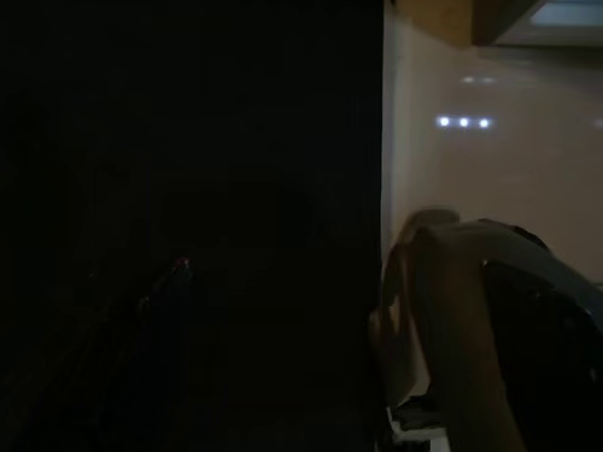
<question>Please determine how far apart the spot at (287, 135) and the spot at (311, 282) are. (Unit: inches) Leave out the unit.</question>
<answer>6.2</answer>
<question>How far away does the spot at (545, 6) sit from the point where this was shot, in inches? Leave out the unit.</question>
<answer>18.1</answer>
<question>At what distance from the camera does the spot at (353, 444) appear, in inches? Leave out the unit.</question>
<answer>20.8</answer>
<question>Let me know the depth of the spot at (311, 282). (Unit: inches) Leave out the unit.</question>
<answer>20.5</answer>
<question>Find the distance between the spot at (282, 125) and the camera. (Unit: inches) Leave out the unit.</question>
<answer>20.2</answer>
